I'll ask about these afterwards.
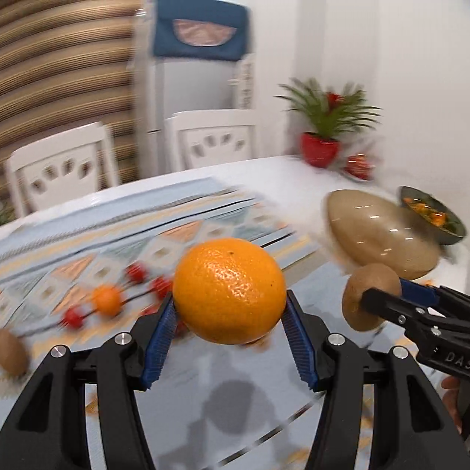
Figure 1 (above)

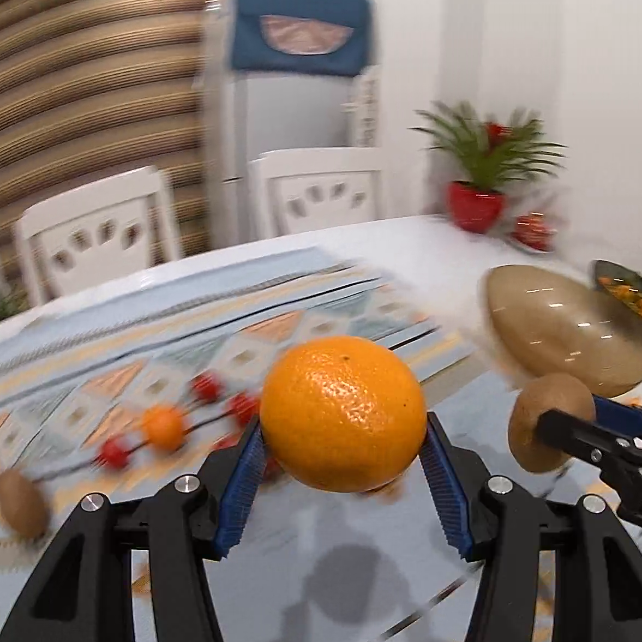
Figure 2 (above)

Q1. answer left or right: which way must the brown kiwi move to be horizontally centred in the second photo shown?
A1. left

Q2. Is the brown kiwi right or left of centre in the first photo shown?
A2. right

